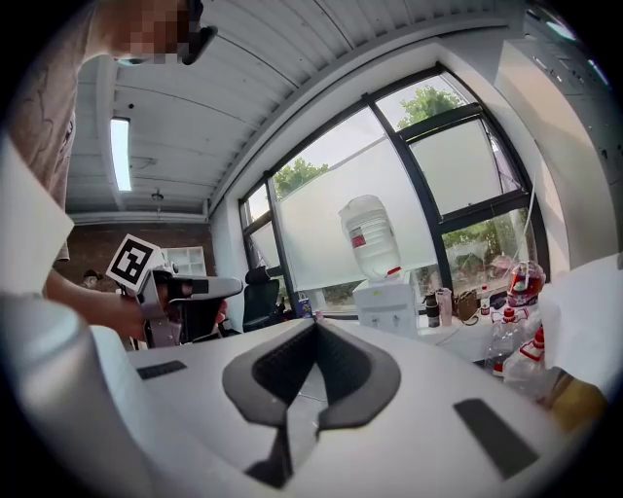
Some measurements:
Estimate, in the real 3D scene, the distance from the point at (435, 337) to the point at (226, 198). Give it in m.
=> Roughly 3.251 meters
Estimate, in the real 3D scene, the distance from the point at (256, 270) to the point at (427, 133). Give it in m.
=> Roughly 2.147 meters
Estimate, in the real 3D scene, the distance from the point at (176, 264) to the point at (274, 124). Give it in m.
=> Roughly 2.822 meters
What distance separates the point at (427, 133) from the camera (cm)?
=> Roughly 87.4 centimeters
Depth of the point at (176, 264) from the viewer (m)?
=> Roughly 2.152 meters
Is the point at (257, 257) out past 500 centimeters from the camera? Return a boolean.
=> False
